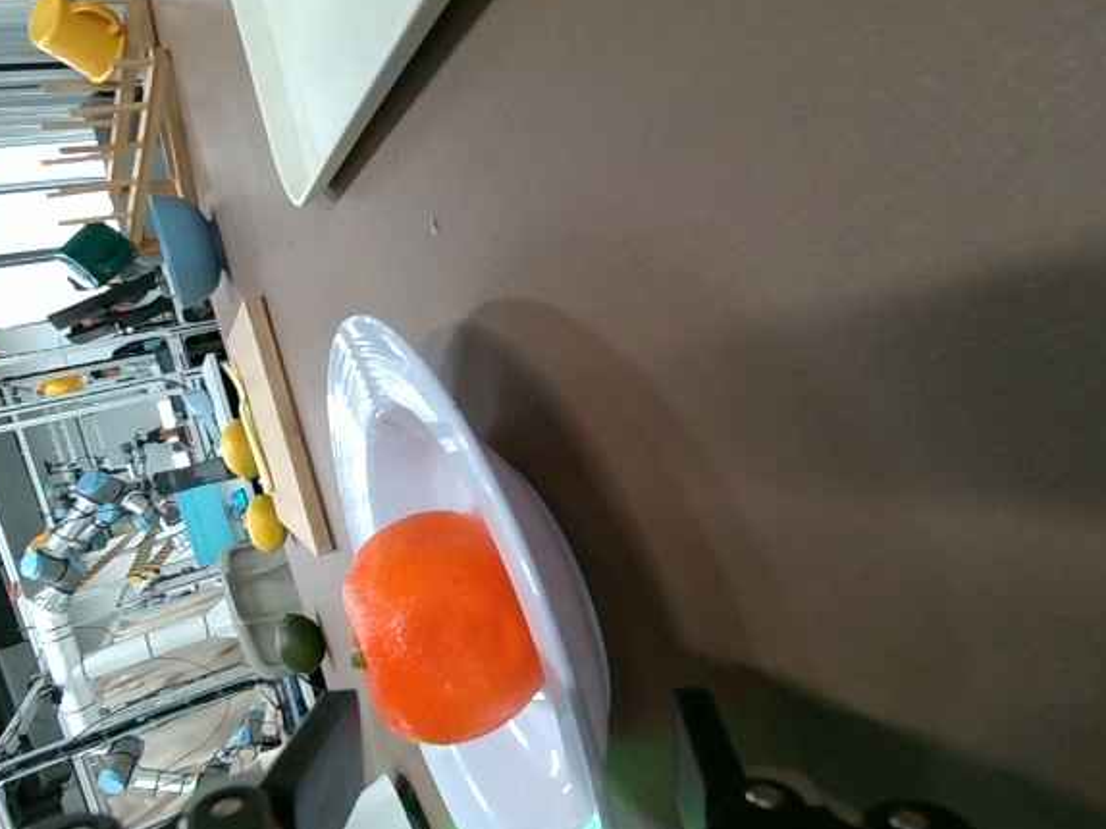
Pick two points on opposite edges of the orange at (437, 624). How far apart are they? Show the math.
Actual size ≈ 6.9 cm
Edges: (398, 521), (480, 738)
Size in the image = √((480 - 398)² + (738 - 521)²) = 232 px
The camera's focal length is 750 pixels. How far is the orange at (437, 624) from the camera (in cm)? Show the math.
Depth = focal length · actual size / size in the image = 750 · 6.9 / 232 = 22.3 cm
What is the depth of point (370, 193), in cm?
30.4
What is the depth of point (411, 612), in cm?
21.0
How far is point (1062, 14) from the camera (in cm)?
7.8
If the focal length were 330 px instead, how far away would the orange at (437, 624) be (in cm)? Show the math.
Depth = focal length · actual size / size in the image = 330 · 6.9 / 232 = 9.8 cm
